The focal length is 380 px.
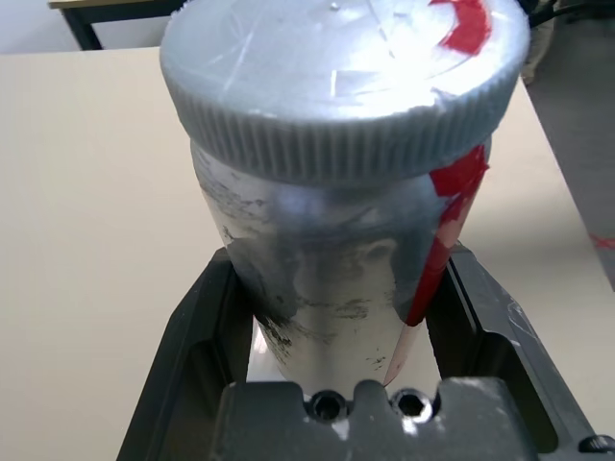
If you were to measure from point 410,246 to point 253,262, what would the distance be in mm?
31

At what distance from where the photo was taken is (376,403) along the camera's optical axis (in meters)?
0.060

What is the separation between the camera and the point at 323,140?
0.156 feet

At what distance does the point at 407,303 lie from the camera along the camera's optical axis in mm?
84

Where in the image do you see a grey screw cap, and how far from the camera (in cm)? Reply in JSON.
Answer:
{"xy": [336, 78], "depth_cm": 4.9}

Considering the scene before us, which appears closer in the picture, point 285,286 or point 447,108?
point 447,108

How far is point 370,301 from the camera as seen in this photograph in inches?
3.00

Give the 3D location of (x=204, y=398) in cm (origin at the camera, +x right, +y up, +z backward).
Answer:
(-2.3, -3.6, -8.1)

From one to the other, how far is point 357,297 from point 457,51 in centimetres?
4.5

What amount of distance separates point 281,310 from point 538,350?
5.2 cm

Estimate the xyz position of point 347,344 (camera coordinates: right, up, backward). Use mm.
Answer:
(8, -27, -89)

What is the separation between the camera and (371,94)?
0.155ft

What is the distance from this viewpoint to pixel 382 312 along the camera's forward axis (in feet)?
0.267

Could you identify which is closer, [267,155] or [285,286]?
[267,155]

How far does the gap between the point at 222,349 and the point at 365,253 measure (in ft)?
0.131

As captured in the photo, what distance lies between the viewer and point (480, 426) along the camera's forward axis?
2.16 inches

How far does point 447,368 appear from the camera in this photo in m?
0.091
